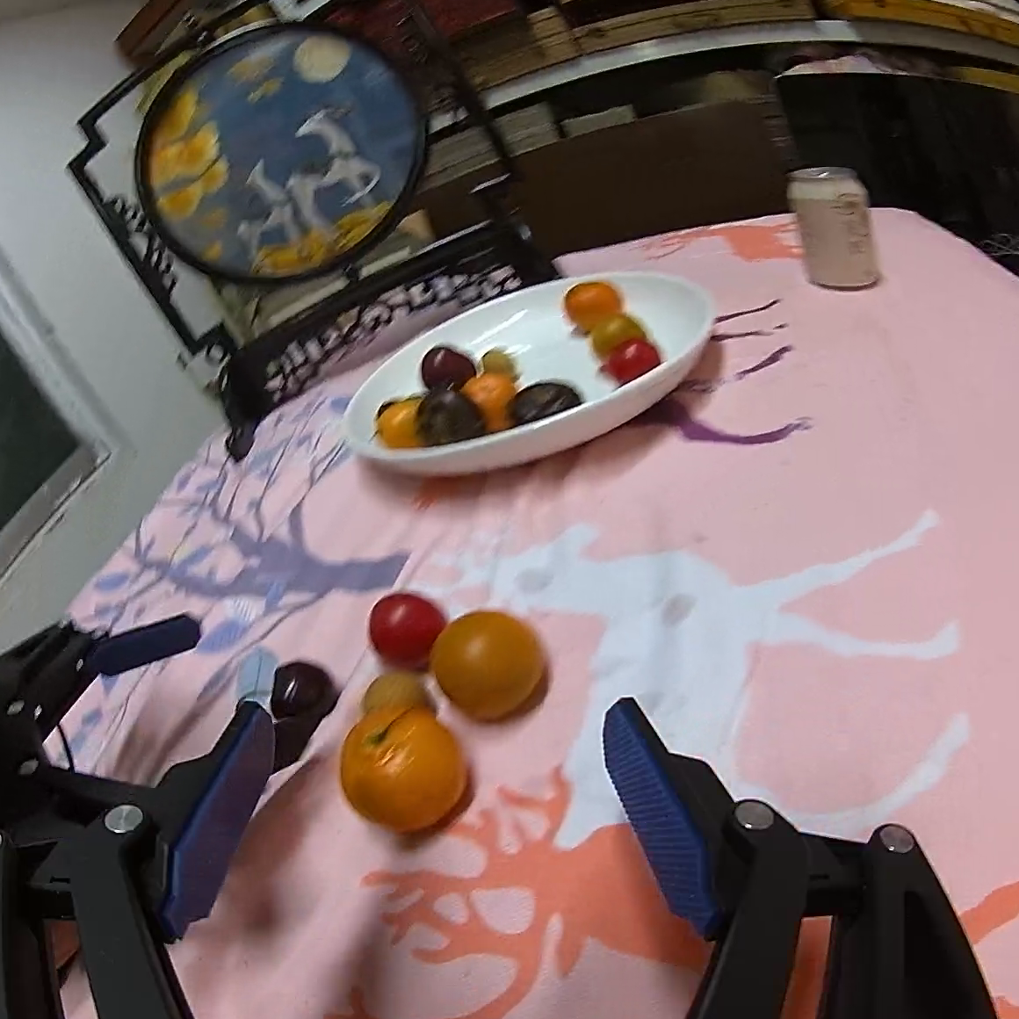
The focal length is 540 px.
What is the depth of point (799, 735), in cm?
12.5
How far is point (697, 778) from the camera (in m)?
0.086
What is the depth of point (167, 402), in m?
1.305
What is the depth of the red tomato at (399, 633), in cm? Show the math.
Physical size ≈ 2.8 cm
Opposite edges: (386, 661), (419, 597)
Size in the image = √((419 - 386)² + (661 - 597)²) = 72 px
Distance = focal length × physical size / size in the image = 540 × 2.8 / 72 = 21.0 cm
